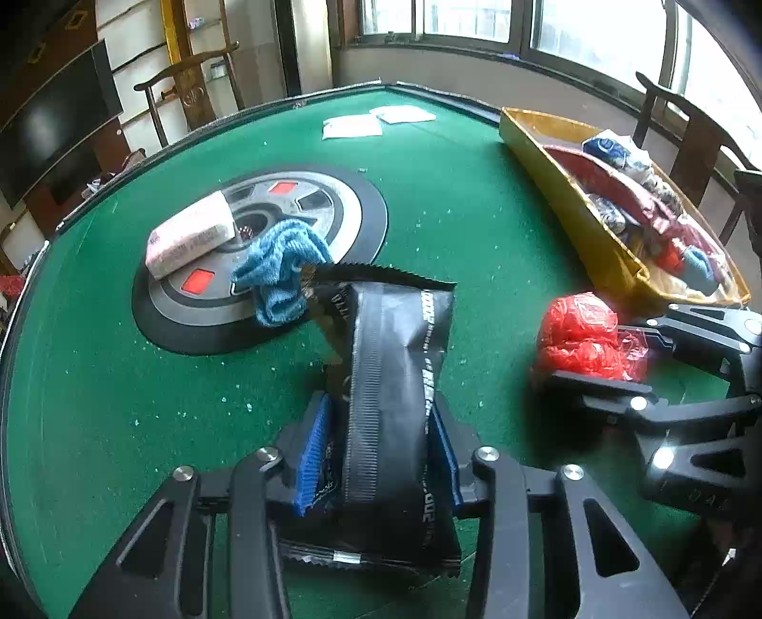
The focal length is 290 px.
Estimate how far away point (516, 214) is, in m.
0.215
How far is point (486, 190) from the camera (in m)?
0.237
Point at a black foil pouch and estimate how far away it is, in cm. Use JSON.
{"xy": [400, 381], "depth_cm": 10.0}
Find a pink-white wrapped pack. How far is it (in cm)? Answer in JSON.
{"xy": [190, 237], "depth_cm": 18.0}
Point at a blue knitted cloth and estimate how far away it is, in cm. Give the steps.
Pixel: (281, 271)
Edge pixels: (253, 315), (311, 225)
Apparent span = sqrt((311 - 253)^2 + (315 - 225)^2) = 107 px
Real span ≈ 5.8 cm
Distance = focal length * real span / apparent span = 290 * 5.8 / 107 = 15.7 cm
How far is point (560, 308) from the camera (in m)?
0.125
